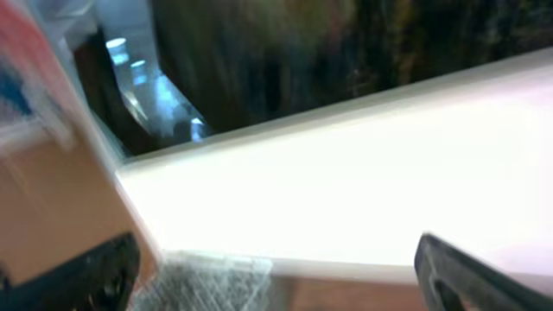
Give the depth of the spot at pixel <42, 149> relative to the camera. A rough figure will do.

about 35 inches

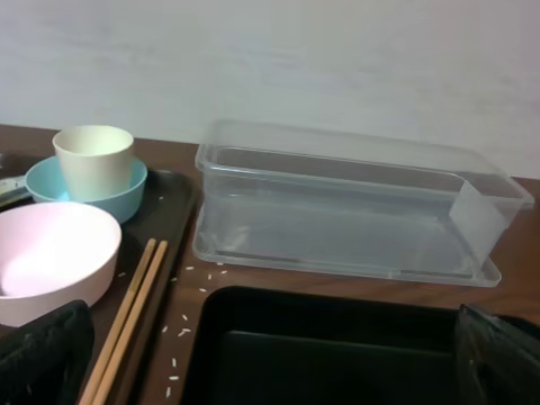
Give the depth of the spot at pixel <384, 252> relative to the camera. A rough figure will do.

about 15 inches

